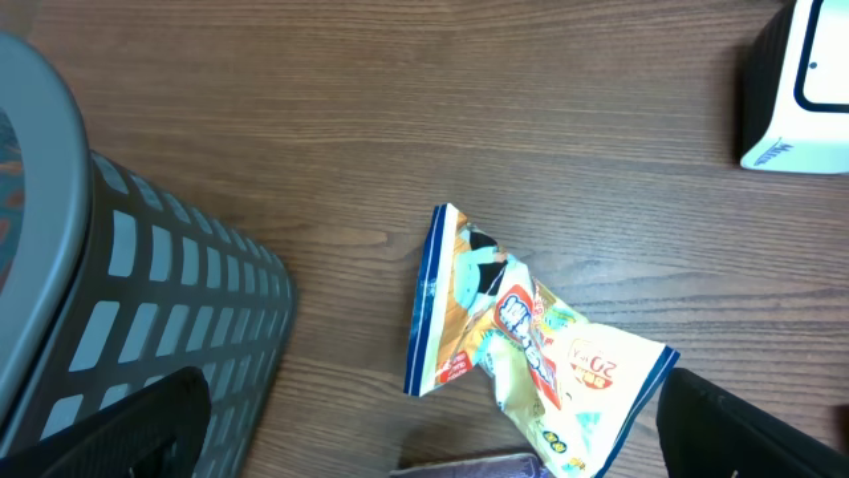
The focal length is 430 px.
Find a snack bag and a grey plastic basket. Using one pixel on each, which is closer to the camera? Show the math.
Snack bag: at (579, 372), depth ≈ 31.5 cm
Grey plastic basket: at (146, 292), depth ≈ 18.4 cm
Compare the depths: 18.4 < 31.5
Closer to the camera: grey plastic basket
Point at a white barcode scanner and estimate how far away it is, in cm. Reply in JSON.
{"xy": [797, 67], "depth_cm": 29.7}
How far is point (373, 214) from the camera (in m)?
0.405
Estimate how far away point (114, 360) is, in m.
0.177
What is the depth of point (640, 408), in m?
0.308
